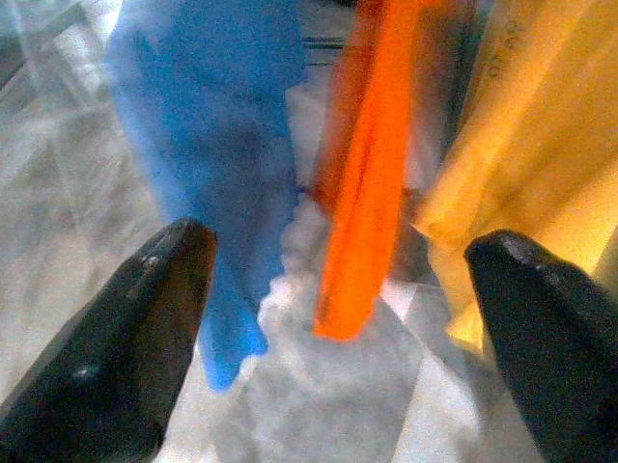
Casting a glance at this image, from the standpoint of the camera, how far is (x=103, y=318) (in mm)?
61

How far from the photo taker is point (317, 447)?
73.9 centimetres

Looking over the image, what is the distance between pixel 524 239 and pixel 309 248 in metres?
0.934

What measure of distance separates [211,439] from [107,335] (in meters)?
0.805

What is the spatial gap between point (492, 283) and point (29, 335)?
1.044 m

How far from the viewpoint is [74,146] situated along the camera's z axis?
3.116ft

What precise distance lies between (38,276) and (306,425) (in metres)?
0.735

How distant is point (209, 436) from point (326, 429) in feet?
0.741

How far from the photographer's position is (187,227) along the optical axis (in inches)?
3.57

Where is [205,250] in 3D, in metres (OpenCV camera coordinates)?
(-0.025, 0.005, 0.094)

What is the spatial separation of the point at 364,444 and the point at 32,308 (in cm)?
79.4

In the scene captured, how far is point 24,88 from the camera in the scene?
872 millimetres

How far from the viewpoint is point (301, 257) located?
3.287ft

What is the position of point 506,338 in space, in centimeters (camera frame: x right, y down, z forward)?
(4.3, 2.4, 8.5)

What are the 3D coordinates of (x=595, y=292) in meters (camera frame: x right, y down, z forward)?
(0.051, 0.012, 0.069)

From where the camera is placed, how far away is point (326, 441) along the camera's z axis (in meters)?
0.746

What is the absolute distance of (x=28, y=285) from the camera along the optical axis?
0.947m

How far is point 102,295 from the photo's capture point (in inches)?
2.61
